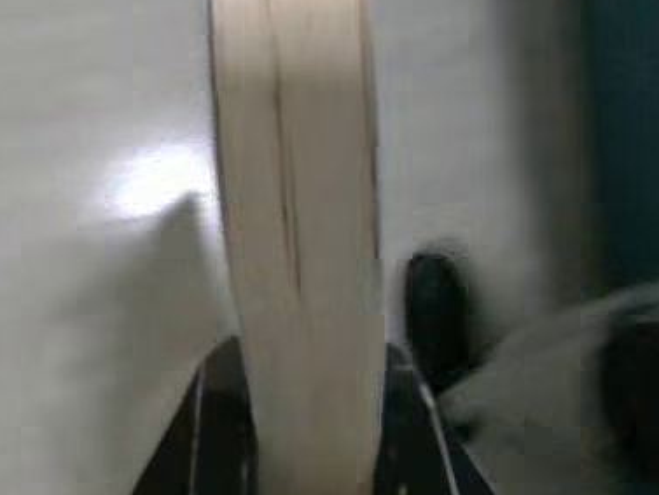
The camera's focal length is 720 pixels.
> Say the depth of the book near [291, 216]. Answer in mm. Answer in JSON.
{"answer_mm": 71}
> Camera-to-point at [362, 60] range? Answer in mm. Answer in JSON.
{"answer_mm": 73}
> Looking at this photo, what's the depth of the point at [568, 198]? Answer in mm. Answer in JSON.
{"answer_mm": 799}
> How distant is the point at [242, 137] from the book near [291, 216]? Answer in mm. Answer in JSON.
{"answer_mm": 9}
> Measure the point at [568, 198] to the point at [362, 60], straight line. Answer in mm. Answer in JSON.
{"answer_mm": 769}
